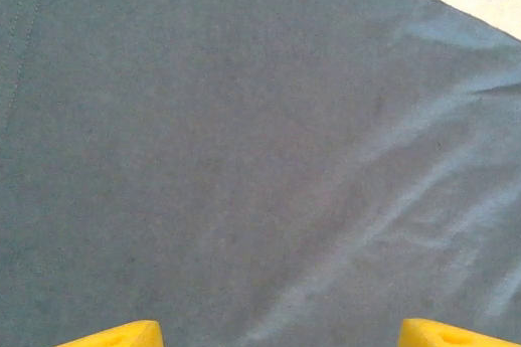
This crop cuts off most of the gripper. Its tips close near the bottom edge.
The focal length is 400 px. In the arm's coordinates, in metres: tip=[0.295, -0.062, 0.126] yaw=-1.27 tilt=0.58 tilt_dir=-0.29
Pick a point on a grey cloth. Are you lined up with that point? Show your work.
Grey cloth: pixel (270, 154)
Where the gripper would land: (203, 266)
Error right in the image ≈ 0.034 m
Error up in the image ≈ 0.056 m
Image right, in the arm's axes = (cos(yaw), sin(yaw)) = (cos(-1.27), sin(-1.27)) = (0.296, -0.955)
Image up, in the arm's axes = (-sin(yaw), cos(yaw)) = (0.955, 0.296)
Move = error right * image right + error up * image up = 0.034 * (0.296, -0.955) + 0.056 * (0.955, 0.296) = (0.064, -0.016) m
Goal = tip + move = (0.295, -0.062) + (0.064, -0.016) = (0.359, -0.078) m
Length of the move = sqrt(0.064^2 + (-0.016)^2) = 0.066 m
Lined up (within 0.02 m)? 0.066 >= 0.02, so no
